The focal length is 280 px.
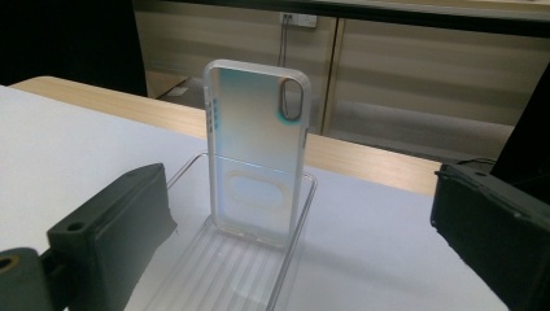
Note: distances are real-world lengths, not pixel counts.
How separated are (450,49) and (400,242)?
123.6cm

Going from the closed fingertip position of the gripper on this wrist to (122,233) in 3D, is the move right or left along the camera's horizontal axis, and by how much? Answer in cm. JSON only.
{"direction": "left", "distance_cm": 4.5}

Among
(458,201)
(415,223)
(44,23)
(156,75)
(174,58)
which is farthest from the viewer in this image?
(156,75)

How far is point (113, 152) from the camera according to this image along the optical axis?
34.7 cm

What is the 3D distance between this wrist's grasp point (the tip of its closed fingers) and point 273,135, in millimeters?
90

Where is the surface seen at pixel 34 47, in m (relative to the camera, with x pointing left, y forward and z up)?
(0.812, 0.948, 0.368)

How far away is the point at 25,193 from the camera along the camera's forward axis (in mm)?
289

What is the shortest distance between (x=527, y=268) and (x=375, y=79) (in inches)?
55.23

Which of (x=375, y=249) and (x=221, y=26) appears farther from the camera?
(x=221, y=26)

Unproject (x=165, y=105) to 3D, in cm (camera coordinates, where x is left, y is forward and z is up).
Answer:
(19.0, 49.3, 8.8)

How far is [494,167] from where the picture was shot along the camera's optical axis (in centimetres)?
102.5

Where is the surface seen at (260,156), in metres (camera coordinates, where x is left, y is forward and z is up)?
(0.010, 0.212, 0.000)

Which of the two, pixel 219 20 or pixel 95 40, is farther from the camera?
pixel 219 20

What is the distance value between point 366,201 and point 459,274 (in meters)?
0.097

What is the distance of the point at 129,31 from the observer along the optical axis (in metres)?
1.182

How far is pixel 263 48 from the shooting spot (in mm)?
1396

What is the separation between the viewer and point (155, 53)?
1616mm

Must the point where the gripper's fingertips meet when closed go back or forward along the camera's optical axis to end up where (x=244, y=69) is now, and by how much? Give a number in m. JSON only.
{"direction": "forward", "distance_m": 0.067}

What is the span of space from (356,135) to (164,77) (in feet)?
4.477

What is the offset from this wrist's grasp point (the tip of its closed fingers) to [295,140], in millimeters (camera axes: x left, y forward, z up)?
(-6, 83, 19)

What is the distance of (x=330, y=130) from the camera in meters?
1.624

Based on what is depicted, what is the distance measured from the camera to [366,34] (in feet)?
4.068

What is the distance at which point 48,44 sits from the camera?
0.982 metres

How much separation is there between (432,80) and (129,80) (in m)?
1.383

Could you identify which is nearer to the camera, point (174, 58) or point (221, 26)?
point (221, 26)

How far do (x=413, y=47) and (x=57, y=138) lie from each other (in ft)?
4.283

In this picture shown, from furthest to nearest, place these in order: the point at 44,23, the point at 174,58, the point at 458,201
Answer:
1. the point at 174,58
2. the point at 44,23
3. the point at 458,201
